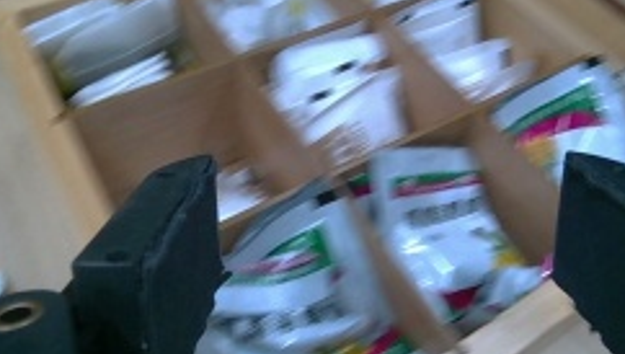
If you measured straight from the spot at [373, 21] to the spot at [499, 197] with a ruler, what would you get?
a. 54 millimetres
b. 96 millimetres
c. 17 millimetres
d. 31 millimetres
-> b.
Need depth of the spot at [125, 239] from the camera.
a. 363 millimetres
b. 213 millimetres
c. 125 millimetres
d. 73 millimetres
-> d.
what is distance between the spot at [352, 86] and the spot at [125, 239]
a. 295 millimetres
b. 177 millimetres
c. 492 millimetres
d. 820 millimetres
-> b.
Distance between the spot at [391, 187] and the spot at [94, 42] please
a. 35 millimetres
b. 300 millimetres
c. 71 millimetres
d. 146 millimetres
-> d.
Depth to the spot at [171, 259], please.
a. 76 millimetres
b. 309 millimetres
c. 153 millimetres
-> a.
